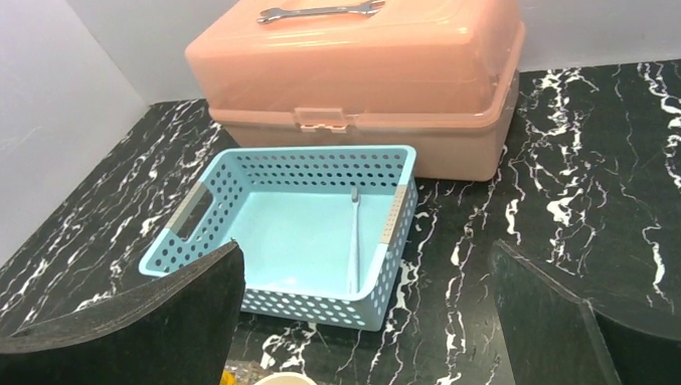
- more remote of point (54, 335) and point (592, 110): point (592, 110)
- more remote of point (375, 339) and point (194, 284): point (375, 339)
- more remote of point (90, 3) and point (406, 362): point (90, 3)
- point (148, 348) observed depth (inches): 3
